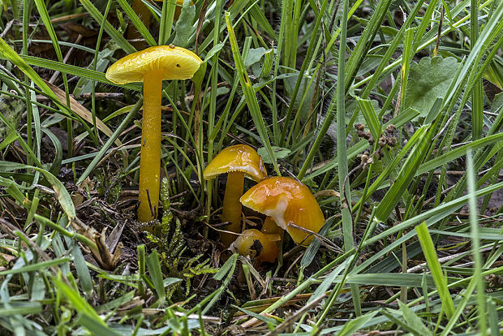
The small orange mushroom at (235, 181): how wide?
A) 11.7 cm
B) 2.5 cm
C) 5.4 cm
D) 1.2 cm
B

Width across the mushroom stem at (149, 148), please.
0.7 cm

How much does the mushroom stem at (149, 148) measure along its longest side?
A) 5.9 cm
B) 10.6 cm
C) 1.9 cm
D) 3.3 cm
A

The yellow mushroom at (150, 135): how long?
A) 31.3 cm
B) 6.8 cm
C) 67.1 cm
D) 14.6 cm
B

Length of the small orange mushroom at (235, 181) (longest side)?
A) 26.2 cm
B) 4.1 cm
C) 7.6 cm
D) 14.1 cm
B

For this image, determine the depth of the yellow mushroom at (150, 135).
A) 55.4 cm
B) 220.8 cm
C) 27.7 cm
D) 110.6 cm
C

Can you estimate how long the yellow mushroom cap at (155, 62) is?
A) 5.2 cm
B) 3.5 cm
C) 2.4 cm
B

